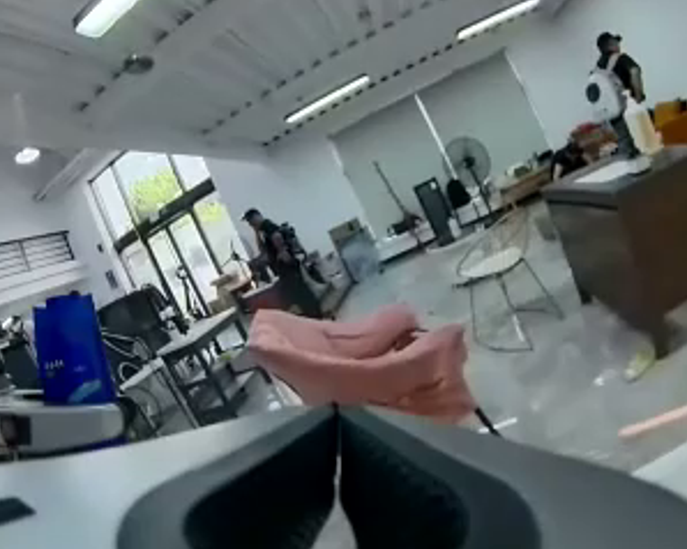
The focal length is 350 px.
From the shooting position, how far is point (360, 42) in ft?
11.937

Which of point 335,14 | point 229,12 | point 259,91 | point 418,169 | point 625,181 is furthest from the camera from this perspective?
point 418,169

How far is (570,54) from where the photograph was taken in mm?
4029

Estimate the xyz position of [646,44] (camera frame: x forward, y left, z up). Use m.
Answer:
(2.928, -3.811, 2.749)

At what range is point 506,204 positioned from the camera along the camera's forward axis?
5197 mm

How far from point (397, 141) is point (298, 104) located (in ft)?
5.015

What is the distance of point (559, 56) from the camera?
407.8 centimetres

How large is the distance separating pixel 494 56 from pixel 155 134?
4.599 meters

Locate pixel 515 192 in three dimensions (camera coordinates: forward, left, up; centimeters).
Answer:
(511.1, -274.8, 126.6)

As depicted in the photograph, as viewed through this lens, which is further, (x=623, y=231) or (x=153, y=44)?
(x=153, y=44)

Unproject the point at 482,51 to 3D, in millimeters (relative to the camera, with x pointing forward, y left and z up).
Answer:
(4183, -2015, 3154)

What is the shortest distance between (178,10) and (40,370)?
271.3 centimetres

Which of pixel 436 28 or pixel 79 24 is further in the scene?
pixel 436 28

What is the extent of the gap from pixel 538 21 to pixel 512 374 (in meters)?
5.125

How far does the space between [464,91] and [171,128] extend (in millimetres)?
3945

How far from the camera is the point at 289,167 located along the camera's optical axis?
4.976 m

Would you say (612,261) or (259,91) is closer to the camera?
(612,261)

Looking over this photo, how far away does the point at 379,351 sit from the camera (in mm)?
1575

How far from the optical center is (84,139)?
7.923 feet

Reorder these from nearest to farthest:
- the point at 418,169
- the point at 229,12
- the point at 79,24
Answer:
the point at 79,24 → the point at 229,12 → the point at 418,169

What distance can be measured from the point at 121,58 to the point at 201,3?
756 mm

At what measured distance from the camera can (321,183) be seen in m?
5.006

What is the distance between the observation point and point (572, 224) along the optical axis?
5.159ft
